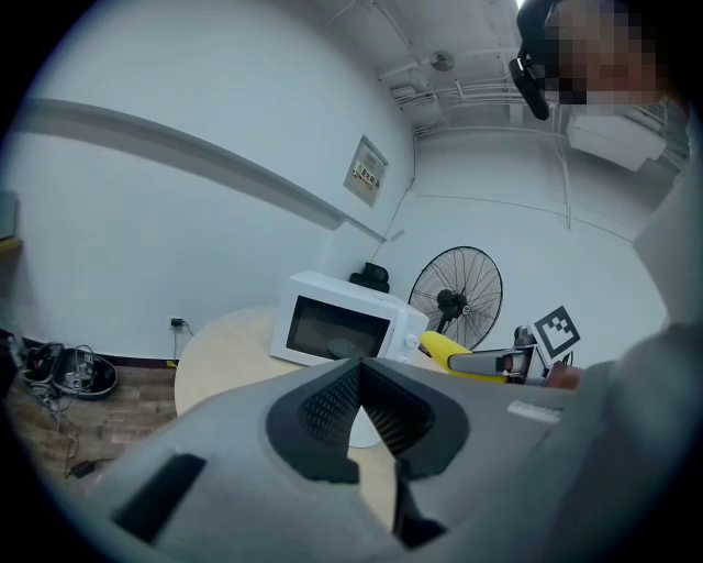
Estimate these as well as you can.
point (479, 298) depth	98.1cm.
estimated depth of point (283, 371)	41.2cm.
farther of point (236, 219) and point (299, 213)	Point (299, 213).
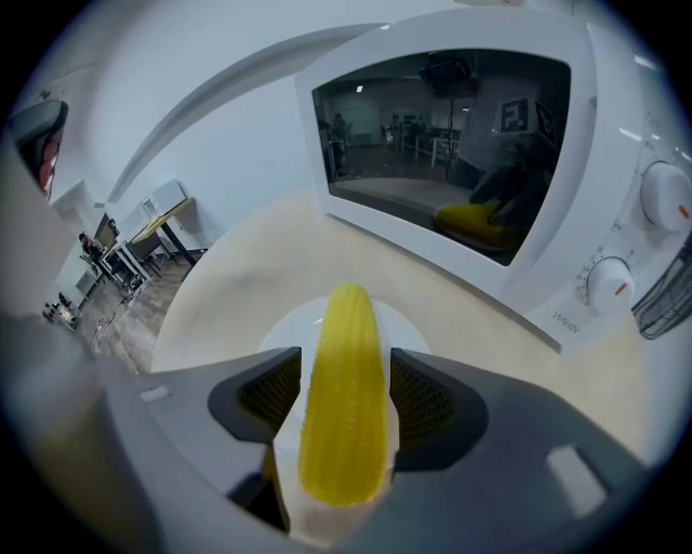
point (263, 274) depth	22.9cm.
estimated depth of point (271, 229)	32.4cm.
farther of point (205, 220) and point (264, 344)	Point (205, 220).
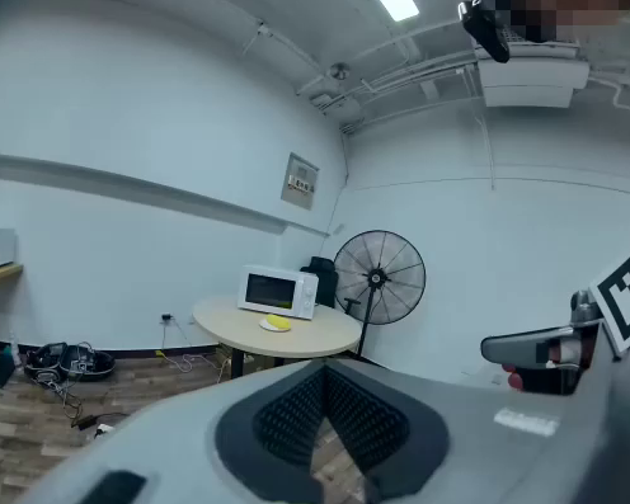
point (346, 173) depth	262.7cm.
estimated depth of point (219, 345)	167.9cm.
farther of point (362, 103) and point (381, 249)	Point (362, 103).
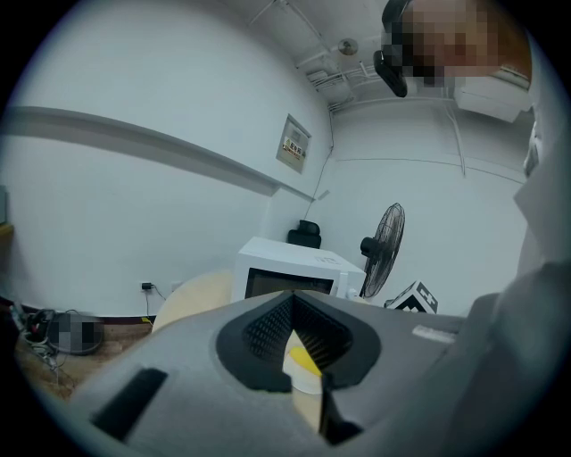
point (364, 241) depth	113.8cm.
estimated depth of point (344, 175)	168.3cm.
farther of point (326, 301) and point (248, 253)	Point (248, 253).
